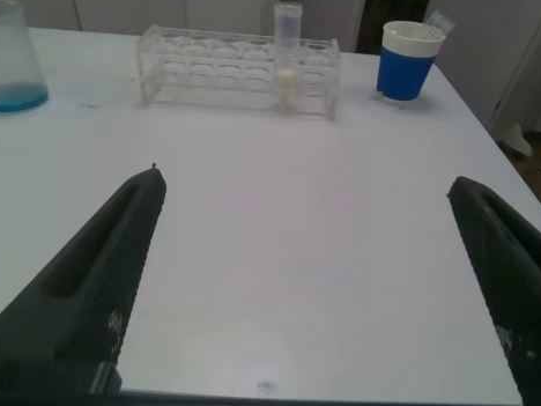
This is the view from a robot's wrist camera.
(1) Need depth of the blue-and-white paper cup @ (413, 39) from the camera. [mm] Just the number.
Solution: 449
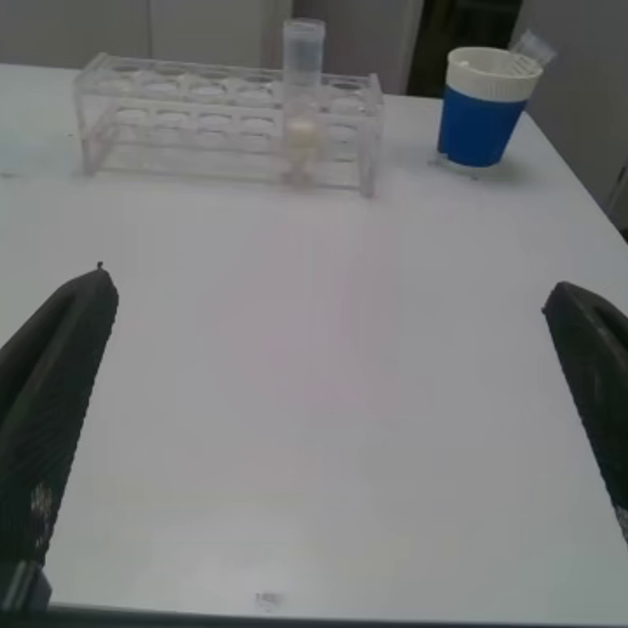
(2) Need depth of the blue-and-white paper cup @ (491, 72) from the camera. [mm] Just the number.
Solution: 491
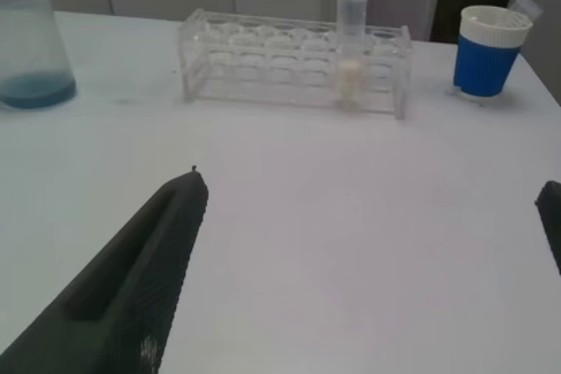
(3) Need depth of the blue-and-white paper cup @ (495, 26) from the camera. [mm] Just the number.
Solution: 455
